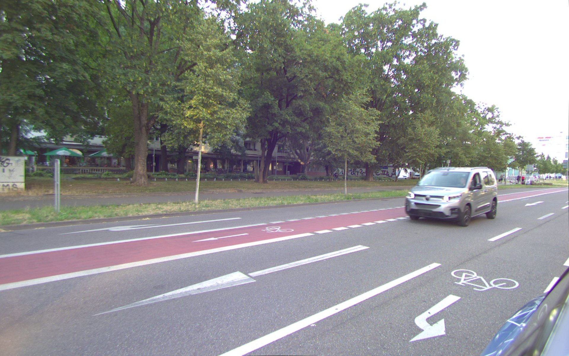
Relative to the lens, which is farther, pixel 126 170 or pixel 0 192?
pixel 126 170

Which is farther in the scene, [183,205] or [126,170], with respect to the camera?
[126,170]

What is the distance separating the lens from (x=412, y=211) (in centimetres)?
980

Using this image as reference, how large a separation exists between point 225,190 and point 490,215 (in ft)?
46.1

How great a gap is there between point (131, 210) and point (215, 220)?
328 cm

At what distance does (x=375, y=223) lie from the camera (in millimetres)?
9022

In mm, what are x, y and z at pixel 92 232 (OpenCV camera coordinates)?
(-4695, 1375, 7315)

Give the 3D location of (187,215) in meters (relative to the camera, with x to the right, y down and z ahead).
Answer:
(-3.33, 1.40, 10.47)

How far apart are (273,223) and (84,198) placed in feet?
31.2

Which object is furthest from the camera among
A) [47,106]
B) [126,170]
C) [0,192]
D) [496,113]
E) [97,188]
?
[496,113]

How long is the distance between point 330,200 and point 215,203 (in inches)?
241

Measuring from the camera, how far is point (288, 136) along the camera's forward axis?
25.0 meters

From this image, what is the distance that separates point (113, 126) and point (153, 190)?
21.1ft

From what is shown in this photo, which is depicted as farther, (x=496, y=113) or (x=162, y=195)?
(x=496, y=113)

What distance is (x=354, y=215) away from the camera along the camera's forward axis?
1077 cm

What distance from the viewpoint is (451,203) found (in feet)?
28.8

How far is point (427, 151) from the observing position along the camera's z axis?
24.8 metres

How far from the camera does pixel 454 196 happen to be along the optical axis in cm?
901

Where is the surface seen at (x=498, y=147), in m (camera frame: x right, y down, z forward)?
(28.21, -3.33, 38.15)

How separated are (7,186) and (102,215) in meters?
7.09

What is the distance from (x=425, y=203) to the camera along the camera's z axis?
30.6 ft

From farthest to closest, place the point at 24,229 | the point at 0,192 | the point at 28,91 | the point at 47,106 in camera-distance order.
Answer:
1. the point at 0,192
2. the point at 47,106
3. the point at 28,91
4. the point at 24,229

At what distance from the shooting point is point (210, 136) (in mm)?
11800
